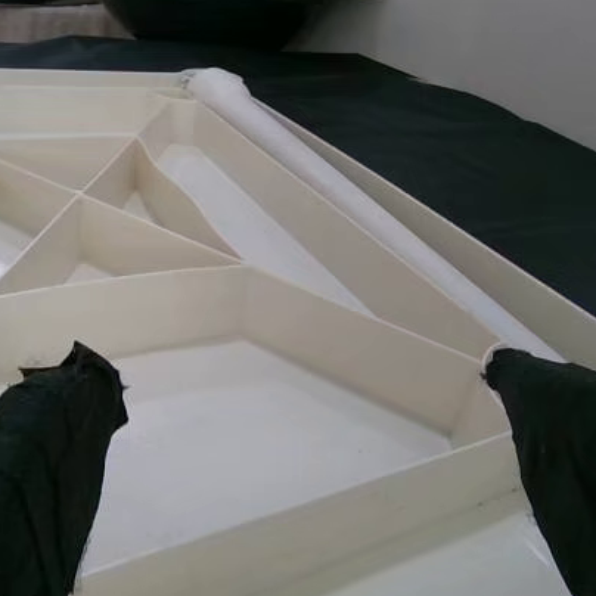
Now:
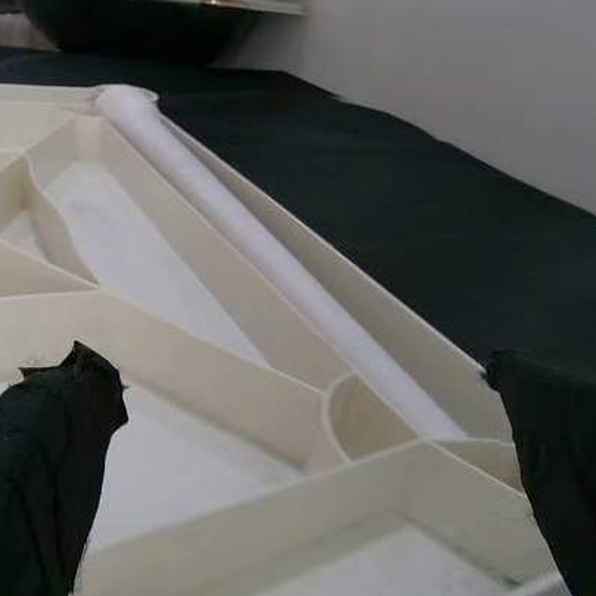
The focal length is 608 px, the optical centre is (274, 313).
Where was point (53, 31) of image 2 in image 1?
[131, 20]
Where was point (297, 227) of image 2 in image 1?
[412, 205]
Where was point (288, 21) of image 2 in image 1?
[362, 2]
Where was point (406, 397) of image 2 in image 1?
hidden
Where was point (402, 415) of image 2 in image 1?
hidden
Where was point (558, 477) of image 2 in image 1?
on the gripper
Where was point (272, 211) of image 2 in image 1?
[384, 190]
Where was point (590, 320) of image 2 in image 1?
out of view
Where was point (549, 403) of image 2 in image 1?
on the gripper
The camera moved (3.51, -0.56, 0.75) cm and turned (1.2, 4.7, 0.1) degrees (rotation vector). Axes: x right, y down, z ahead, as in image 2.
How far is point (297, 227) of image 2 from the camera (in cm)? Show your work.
Match in image 1: (412, 205)
Lens distortion: small
With the camera's turn undone = (412, 205) rotated by (-1.2, -4.7, -0.1) degrees = (360, 219)
Disparity in x = 360 - 297 = 63 px
Pixels from centre = 360 - 274 = 86 px
Depth = (focal length × move right - pixels from centre × move ahead) / disparity = (608 × 3.51 - 86 × 0.75) / 63 = (2134.08 - 64.5) / 63 = 2069.58 / 63 = 32.9 cm
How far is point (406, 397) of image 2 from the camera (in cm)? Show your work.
Match in image 1: hidden, so can't triangulate
Depth by eye ≈ 21.7 cm
